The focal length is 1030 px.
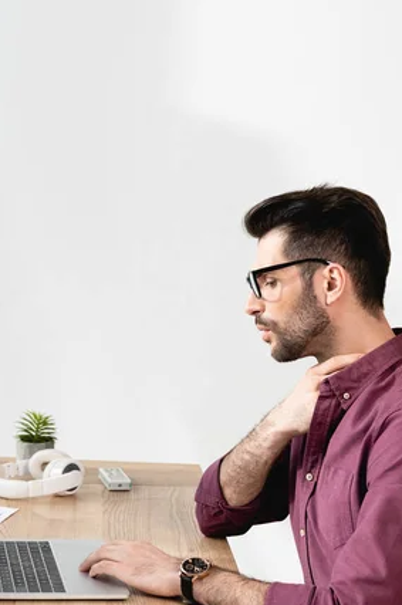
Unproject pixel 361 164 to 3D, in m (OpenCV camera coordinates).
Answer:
(0.53, -0.46, 3.38)

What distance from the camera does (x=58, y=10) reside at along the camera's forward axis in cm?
323

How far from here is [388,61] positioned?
11.0 feet

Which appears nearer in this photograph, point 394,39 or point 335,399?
point 335,399

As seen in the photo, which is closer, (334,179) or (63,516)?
(63,516)

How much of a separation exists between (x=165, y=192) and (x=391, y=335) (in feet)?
5.51

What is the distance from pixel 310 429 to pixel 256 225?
1.29 feet

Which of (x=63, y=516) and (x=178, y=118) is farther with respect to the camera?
(x=178, y=118)

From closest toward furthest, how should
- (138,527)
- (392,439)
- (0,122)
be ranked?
(392,439), (138,527), (0,122)

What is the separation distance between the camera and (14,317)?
10.7 ft

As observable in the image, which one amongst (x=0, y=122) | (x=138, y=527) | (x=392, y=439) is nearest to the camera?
(x=392, y=439)

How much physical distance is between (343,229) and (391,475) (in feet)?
1.63

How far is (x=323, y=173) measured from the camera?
3.36m

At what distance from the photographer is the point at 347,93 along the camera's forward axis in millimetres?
3363

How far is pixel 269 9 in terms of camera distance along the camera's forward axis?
3.31m

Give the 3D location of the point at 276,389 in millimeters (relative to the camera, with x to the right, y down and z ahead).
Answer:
(247, 287, 3372)

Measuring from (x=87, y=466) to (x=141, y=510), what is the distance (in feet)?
1.67

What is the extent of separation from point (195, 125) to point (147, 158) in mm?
188

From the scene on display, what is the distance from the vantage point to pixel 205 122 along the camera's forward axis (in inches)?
130

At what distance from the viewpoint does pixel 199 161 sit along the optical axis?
3310 millimetres

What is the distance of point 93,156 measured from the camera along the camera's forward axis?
3.28 metres

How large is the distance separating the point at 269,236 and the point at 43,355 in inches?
64.4

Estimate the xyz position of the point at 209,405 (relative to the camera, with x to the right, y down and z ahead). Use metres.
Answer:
(0.03, 0.34, 3.35)
